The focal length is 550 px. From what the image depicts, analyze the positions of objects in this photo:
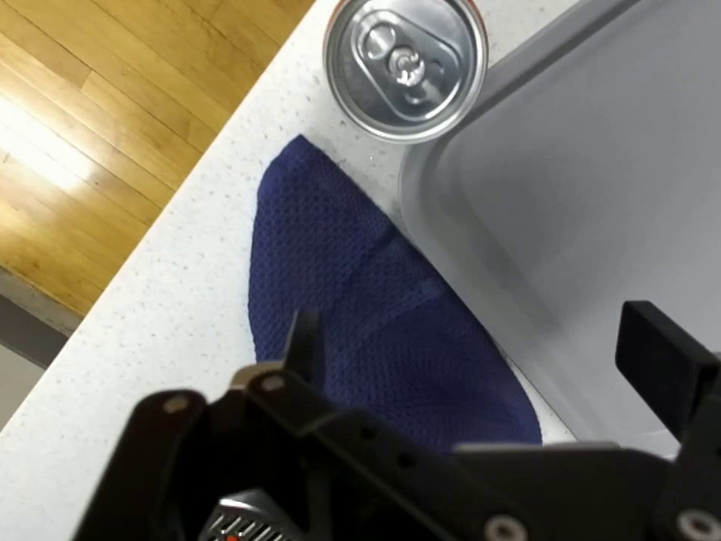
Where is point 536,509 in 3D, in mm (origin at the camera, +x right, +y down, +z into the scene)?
(27, 36, 83)

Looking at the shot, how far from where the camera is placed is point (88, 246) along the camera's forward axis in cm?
131.6

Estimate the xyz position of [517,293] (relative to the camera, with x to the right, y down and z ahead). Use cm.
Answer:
(9.5, 1.4, 32.9)

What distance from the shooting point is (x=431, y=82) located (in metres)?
0.19

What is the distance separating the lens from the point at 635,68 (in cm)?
26.8

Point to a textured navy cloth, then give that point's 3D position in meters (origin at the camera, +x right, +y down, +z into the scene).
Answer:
(364, 285), at (0.002, 0.009, 0.322)

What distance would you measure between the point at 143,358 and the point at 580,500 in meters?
0.35

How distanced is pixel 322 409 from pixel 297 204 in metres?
0.21

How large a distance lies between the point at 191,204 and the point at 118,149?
99.1 cm

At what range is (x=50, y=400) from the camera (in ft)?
1.32

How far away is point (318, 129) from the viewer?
0.30 meters

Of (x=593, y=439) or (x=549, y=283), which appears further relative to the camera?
(x=593, y=439)

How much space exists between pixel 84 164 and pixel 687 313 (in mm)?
1220

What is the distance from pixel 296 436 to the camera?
9.7 cm

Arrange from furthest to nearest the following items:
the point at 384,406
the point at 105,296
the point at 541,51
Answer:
1. the point at 105,296
2. the point at 384,406
3. the point at 541,51

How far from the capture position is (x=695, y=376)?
124 mm

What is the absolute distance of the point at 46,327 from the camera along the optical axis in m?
1.40

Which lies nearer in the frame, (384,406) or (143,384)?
(384,406)
